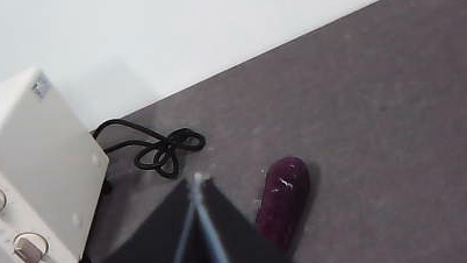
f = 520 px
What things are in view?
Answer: eggplant, white box with knobs, black cord, gripper
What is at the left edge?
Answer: It is a white, box-shaped device with round knobs.
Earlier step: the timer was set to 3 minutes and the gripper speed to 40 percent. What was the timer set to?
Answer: 3 minutes
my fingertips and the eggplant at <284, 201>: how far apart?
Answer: About 38.8 cm
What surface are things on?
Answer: They are on a plain dark grey surface.
